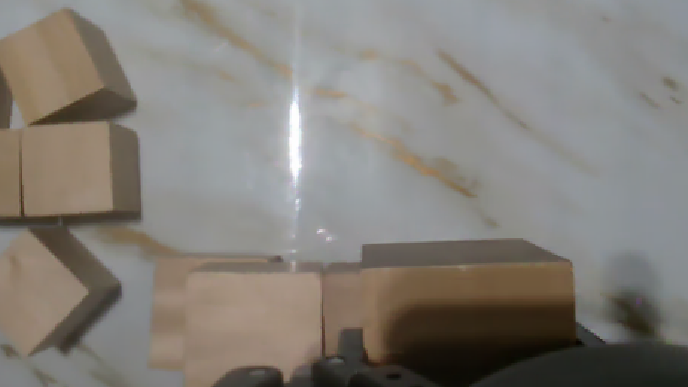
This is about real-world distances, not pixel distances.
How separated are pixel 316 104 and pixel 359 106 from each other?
2.7cm

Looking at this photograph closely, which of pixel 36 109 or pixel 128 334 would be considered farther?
pixel 128 334

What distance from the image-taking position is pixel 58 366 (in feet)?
1.348

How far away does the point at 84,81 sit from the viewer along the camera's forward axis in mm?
368

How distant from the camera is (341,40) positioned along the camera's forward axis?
0.417 m

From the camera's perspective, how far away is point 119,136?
1.262ft

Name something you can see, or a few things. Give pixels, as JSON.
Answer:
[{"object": "held block", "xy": [466, 301]}]

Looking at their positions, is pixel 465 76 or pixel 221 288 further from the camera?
pixel 465 76

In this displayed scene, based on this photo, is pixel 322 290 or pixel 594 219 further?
pixel 594 219

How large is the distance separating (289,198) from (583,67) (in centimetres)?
19.7

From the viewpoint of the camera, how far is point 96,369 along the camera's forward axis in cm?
41.1

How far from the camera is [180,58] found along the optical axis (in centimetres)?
41.8

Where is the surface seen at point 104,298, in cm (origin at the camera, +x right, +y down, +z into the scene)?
(-14.3, 6.3, 40.6)

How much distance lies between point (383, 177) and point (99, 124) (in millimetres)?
167

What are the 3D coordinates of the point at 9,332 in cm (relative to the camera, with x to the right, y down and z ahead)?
(-17.9, 7.5, 36.4)

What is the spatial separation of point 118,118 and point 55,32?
0.066 metres

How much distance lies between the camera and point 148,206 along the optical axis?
415mm

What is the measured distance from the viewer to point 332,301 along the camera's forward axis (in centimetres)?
30.2
